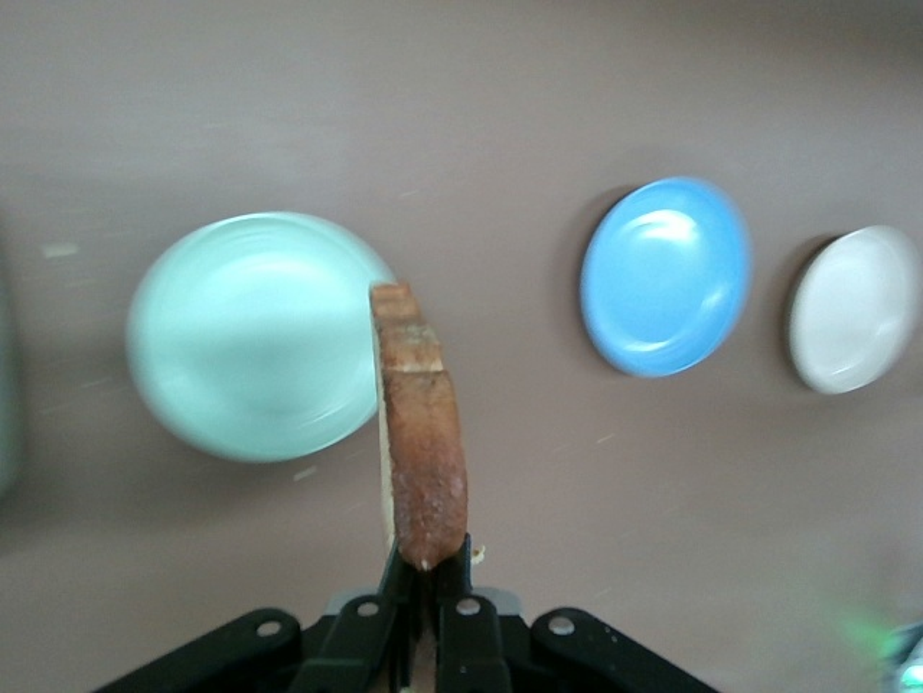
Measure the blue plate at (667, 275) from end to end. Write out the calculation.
Real size ≈ 19.9 cm
Opposite edges: (665, 179), (665, 376)
Apparent size = 376 − 179 = 197 px
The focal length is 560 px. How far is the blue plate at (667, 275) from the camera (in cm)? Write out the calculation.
Depth = focal length × real size ÷ apparent size = 560 × 19.9 ÷ 197 = 56.6 cm
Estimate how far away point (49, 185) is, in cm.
39.3
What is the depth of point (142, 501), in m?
0.46
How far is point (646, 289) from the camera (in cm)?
57.4
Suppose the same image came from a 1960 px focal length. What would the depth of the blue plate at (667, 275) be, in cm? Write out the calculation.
Depth = focal length × real size ÷ apparent size = 1960 × 19.9 ÷ 197 = 198.0 cm
